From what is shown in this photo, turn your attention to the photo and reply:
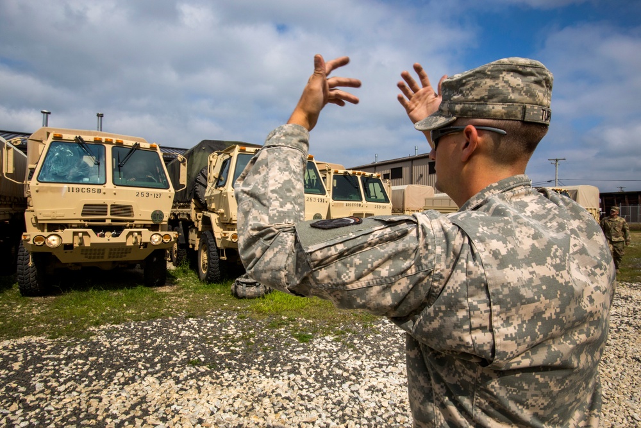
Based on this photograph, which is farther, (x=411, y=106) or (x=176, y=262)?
(x=176, y=262)

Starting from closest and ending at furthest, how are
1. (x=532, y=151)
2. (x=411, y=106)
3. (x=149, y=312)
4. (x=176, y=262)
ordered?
1. (x=532, y=151)
2. (x=411, y=106)
3. (x=149, y=312)
4. (x=176, y=262)

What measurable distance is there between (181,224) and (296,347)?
239 inches

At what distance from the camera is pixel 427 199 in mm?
13297

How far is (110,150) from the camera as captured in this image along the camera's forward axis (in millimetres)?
5973

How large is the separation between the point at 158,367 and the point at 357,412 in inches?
65.5

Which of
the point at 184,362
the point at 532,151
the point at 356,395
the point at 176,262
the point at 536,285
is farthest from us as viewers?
the point at 176,262

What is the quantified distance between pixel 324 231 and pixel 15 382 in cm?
336

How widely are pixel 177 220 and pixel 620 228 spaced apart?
10173 millimetres

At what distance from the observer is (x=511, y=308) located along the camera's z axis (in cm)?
73

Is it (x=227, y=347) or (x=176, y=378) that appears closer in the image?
(x=176, y=378)

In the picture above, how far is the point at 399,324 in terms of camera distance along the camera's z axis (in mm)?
845

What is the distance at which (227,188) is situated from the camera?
6156 mm

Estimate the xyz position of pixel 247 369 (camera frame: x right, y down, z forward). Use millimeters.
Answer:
(-581, 1227, 3295)

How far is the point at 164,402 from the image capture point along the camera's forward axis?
2781mm

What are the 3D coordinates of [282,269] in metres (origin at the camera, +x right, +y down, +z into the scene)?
(-0.07, 0.11, 0.81)

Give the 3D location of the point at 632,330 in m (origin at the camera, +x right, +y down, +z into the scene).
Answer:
(3.61, 1.34, 4.81)

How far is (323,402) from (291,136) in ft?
7.65

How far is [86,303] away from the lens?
525 centimetres

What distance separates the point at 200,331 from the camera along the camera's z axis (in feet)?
13.9

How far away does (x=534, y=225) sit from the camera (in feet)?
2.58

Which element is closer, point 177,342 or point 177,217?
point 177,342

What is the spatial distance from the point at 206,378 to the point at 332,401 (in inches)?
39.1
